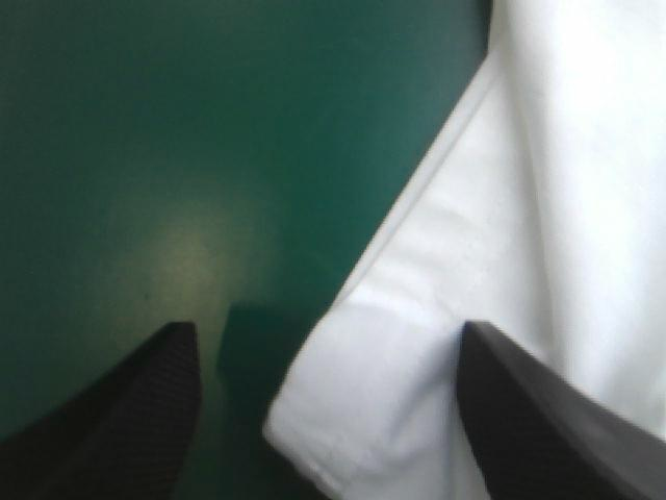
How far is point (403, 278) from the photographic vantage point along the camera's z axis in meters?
0.129

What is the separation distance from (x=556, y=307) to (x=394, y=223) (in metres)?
0.043

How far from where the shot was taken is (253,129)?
0.139 metres

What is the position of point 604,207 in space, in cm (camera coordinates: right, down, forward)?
(6.5, -0.4, 12.2)

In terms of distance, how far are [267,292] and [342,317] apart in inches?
0.82

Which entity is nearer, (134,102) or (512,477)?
(512,477)

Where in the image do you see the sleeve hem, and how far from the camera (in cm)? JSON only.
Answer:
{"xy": [343, 418], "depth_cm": 12.5}

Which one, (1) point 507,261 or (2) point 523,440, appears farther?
(1) point 507,261

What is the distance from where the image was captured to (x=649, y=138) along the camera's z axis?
124mm

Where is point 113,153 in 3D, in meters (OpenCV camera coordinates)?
(-0.059, -0.020, 0.143)

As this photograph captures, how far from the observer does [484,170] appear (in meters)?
0.130

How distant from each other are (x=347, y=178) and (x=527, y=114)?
0.047 meters

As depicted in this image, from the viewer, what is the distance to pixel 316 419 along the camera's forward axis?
0.413ft

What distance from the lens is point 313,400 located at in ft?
0.416

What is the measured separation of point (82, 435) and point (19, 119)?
110mm

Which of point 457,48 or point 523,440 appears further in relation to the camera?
point 457,48

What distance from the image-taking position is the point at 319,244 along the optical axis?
13.4 cm

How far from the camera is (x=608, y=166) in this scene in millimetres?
123
